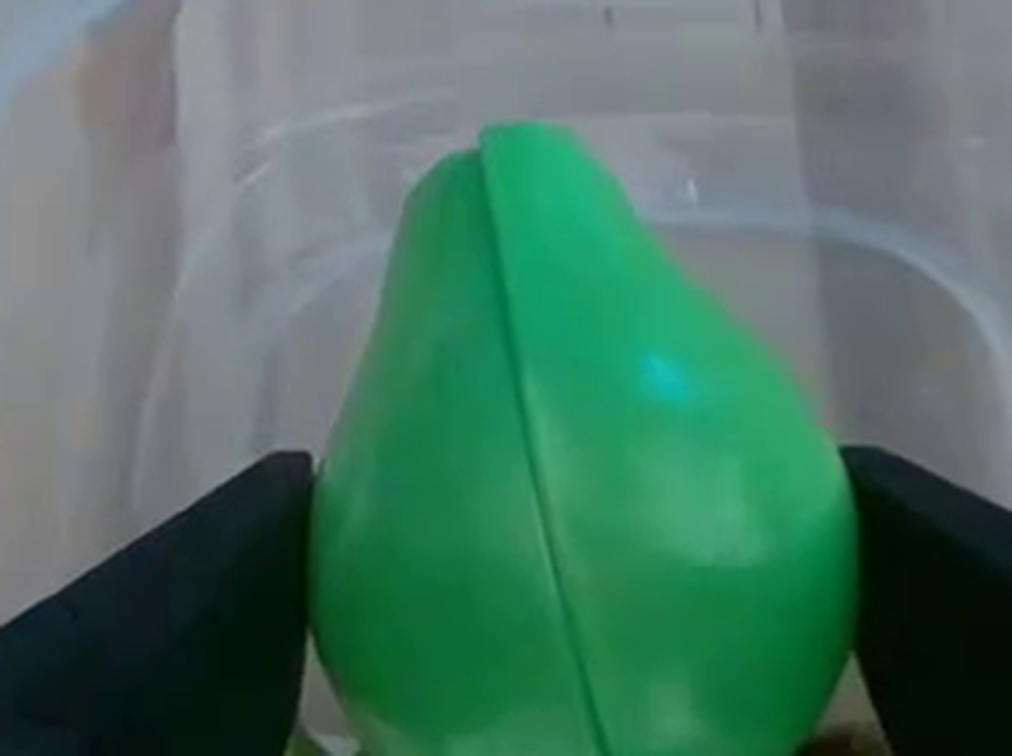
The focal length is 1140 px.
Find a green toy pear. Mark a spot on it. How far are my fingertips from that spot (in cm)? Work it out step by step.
Where the fingertips would meet: pixel (586, 500), depth ~ 10.9 cm
Green toy pear: pixel (586, 509), depth ~ 8.1 cm
Ahead = object depth - fingertip depth = 8.1 - 10.9 = -2.8 cm
Right of the fingertips ~ -0.3 cm
Down from the fingertips ~ -0.4 cm
Total distance = sqrt(ahead**2 + right**2 + down**2) = sqrt((-2.8)**2 + (-0.3)**2 + (-0.4)**2) = 2.8 cm
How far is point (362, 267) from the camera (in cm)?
15.7
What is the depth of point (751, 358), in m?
0.09
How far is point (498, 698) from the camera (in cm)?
8.1
